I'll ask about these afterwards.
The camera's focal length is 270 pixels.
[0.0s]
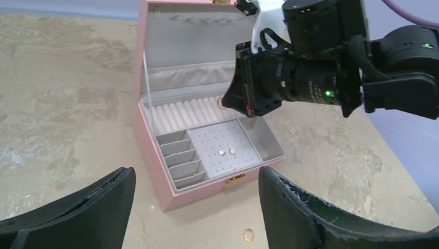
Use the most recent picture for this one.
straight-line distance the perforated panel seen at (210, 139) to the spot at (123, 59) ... 11.4 inches
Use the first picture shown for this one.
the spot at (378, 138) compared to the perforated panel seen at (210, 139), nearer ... the perforated panel seen at (210, 139)
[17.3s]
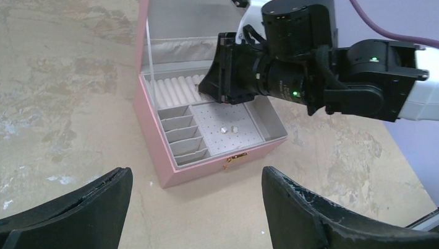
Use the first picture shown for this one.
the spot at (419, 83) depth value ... 8.9 inches
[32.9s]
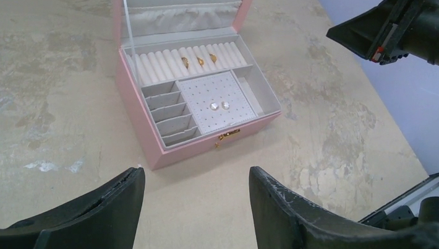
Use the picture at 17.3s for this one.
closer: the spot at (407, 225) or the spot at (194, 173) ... the spot at (194, 173)
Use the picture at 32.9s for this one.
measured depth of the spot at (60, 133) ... 14.7 inches
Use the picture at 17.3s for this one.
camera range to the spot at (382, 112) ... 10.8 inches
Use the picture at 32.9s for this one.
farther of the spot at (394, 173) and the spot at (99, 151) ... the spot at (394, 173)
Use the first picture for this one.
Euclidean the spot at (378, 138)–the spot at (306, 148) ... 11.1 inches
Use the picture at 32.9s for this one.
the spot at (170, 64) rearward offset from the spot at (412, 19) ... 4.7 inches
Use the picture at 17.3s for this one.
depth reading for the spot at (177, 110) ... 16.9 inches
